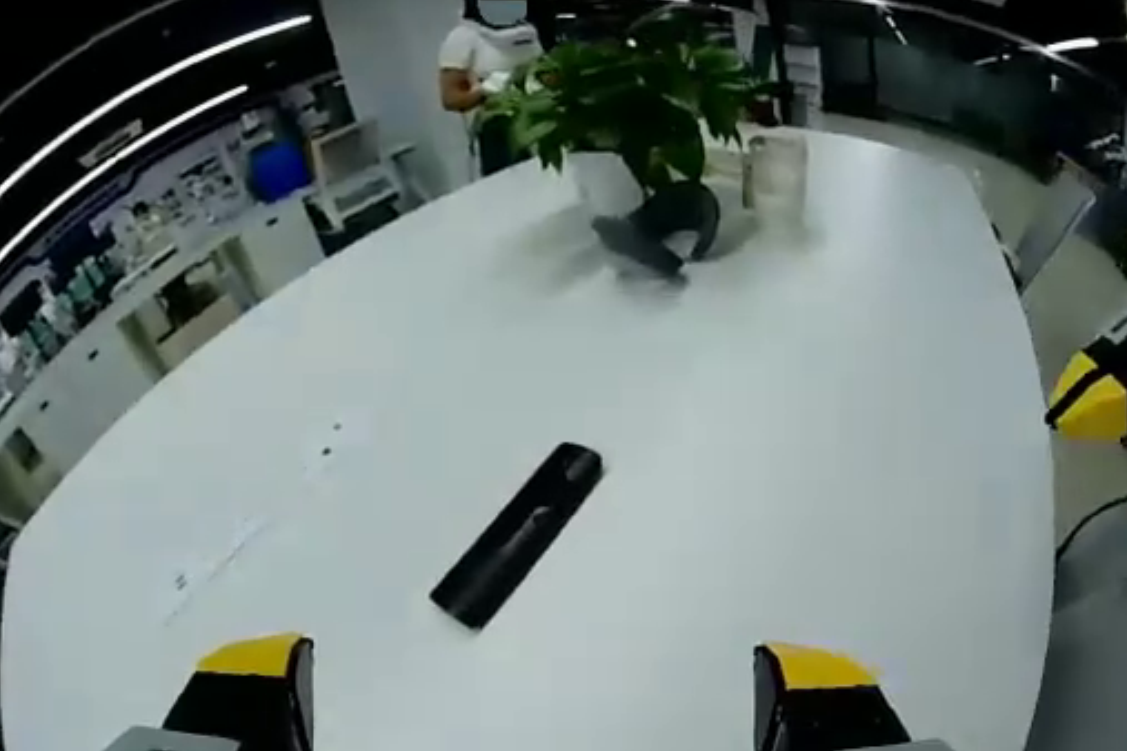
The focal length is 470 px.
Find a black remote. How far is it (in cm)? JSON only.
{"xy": [516, 534], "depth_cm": 29.5}
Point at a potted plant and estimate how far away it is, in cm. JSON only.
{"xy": [627, 103], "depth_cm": 46.1}
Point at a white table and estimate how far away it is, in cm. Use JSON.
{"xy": [850, 418], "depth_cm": 31.1}
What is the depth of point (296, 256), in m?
2.110
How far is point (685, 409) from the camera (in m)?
0.358
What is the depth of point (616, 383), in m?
0.400
